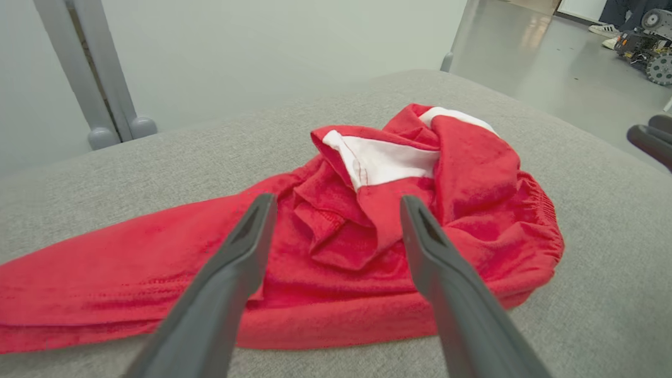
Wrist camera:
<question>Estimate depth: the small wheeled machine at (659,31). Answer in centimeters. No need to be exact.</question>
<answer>Somewhere near 205 centimeters.</answer>
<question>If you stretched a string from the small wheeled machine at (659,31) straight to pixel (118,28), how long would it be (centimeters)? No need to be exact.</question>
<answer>Somewhere around 316 centimeters.</answer>
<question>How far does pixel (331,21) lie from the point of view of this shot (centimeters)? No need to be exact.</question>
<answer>That's 68 centimeters.</answer>
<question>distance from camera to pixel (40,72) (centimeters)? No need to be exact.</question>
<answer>About 42 centimeters.</answer>
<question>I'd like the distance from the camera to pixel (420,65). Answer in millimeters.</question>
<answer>Roughly 985 millimeters from the viewpoint.</answer>
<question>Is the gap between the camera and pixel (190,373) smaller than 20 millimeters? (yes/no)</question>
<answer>No</answer>
